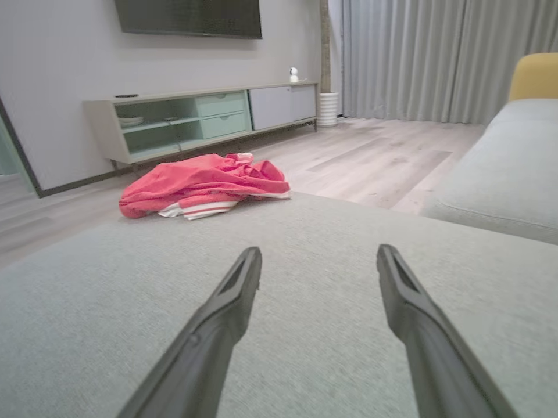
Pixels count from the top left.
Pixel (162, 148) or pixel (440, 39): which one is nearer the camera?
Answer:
Pixel (162, 148) is closest.
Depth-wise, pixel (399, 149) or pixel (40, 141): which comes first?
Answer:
Pixel (40, 141) is nearer the lens.
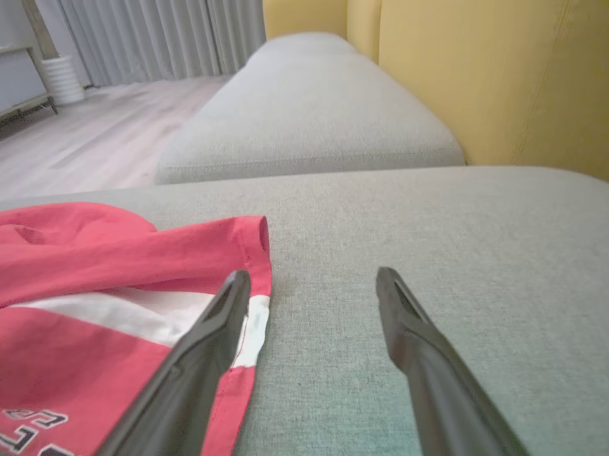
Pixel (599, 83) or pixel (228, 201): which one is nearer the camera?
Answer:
Pixel (228, 201) is closest.
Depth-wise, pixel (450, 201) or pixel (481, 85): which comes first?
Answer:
Pixel (450, 201) is nearer the lens.
